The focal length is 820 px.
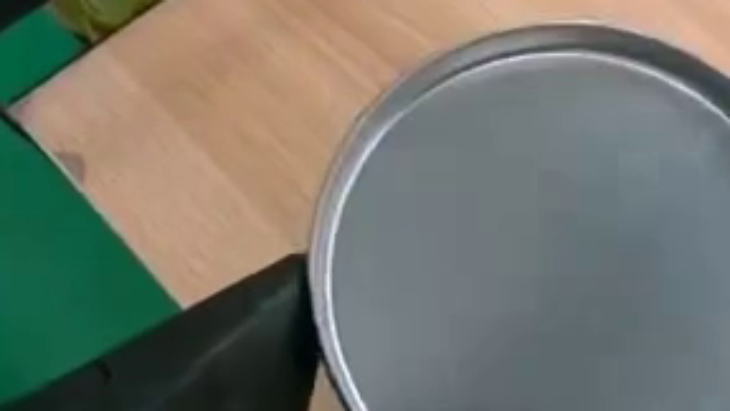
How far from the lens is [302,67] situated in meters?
0.240

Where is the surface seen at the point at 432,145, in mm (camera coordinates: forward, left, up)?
(113, -9, 8)

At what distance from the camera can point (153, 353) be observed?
0.082m

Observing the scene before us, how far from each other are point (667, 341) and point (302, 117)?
0.147m

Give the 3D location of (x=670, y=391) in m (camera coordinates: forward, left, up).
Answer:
(0.103, -0.040, -0.024)

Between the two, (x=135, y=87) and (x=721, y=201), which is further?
(x=135, y=87)

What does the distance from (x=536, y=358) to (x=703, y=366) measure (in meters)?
0.022

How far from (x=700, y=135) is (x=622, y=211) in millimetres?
16

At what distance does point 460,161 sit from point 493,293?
0.060 ft

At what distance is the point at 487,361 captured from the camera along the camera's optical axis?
4.21 inches

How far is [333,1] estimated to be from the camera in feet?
0.811

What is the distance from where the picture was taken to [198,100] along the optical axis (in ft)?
0.786

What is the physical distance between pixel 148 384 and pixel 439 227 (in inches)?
1.84

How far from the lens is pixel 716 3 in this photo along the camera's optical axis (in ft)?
0.760

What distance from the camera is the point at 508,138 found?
0.112m

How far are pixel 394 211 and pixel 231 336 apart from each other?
33 mm

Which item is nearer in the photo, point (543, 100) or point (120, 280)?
point (543, 100)

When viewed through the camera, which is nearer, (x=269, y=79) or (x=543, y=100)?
(x=543, y=100)

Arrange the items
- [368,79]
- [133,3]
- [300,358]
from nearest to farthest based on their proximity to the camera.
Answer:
[300,358] < [368,79] < [133,3]

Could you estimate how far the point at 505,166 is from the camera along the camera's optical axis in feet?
0.366

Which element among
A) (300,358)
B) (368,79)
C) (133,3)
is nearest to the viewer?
(300,358)

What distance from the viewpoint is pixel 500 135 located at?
112 mm

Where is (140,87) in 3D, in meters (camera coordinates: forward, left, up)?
(0.243, 0.060, 0.033)
